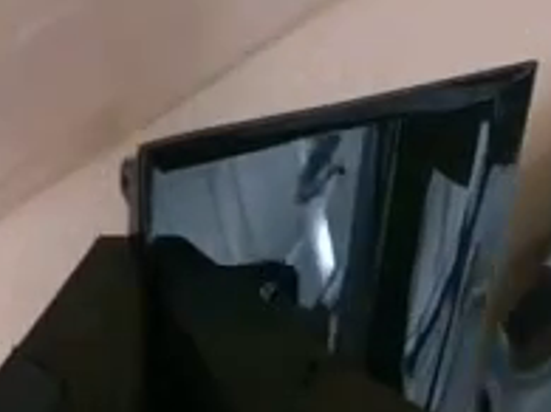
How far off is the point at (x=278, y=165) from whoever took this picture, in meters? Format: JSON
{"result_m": 0.12}
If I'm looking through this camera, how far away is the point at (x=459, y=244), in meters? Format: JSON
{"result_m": 0.14}
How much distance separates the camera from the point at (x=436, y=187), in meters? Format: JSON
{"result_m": 0.13}
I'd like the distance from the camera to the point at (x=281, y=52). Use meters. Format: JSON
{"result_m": 0.17}
